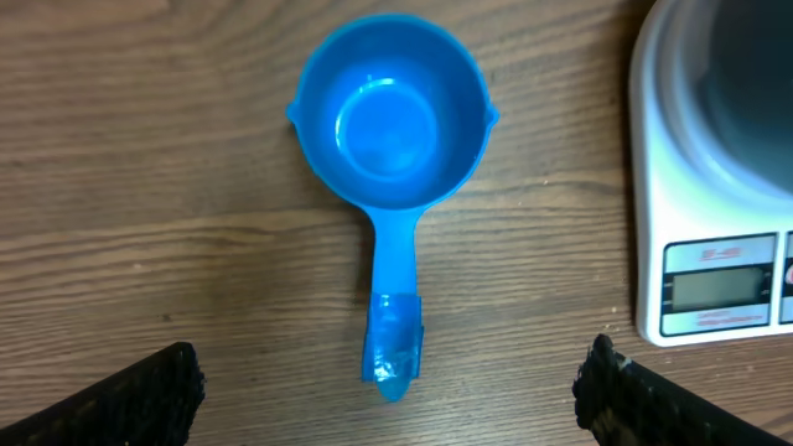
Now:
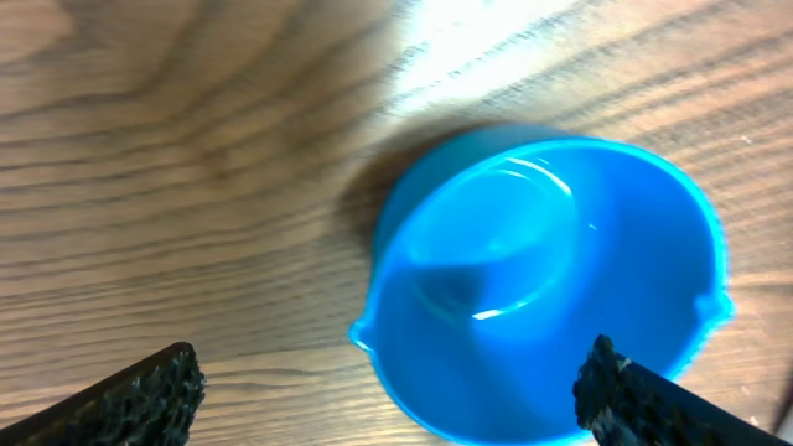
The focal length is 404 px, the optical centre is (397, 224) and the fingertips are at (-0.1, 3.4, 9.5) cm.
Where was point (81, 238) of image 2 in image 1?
[137, 119]
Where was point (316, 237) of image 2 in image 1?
[280, 126]
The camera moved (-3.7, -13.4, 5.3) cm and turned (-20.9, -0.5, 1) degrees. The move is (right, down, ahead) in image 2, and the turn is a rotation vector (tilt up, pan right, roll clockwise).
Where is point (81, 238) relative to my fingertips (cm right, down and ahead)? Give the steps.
Match in image 1: (137, 119)
Lens distortion: small
Without the rotation = (137, 119) rotated by (20.9, 0.5, -1) degrees = (91, -57)
Shift in y = -57 - 238 = -295 px
Pixels from centre = -57 - 224 = -281 px
Depth = (focal length * move down - pixels from centre * move ahead) / shift = (404 * (-13.4) - (-281) * 5.3) / (-295) = (-5413.6 - (-1489.3)) / (-295) = -3924.3 / (-295) = 13.3 cm
Right of the camera: about -10.6 cm
Down from the camera: about 0.5 cm
Offset = (right, down, depth) - fingertips = (-10.6, 0.5, 13.3) - (-0.1, 3.4, 9.5) = (-10.5, -2.9, 3.8) cm
If I closed now, would that point be between the fingertips? no
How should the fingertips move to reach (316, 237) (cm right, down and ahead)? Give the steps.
Match in image 1: (280, 126)
Lens distortion: small
Without the rotation = (280, 126) rotated by (20.9, 0.5, -1) degrees = (260, -51)
Shift in y = -51 - 237 = -288 px
Pixels from centre = -51 - 224 = -275 px
Depth = (focal length * move down - pixels from centre * move ahead) / shift = (404 * (-13.4) - (-275) * 5.3) / (-288) = (-5413.6 - (-1457.5)) / (-288) = -3956.1 / (-288) = 13.7 cm
Right of the camera = (x - centre x) * depth / focal length = (316 - 397) * 13.7 / 404 = -2.7 cm
Down from the camera = (y - centre y) * depth / focal length = (237 - 224) * 13.7 / 404 = 0.4 cm
Offset = (right, down, depth) - fingertips = (-2.7, 0.4, 13.7) - (-0.1, 3.4, 9.5) = (-2.6, -3.0, 4.2) cm
If I closed now, would that point be between the fingertips? no
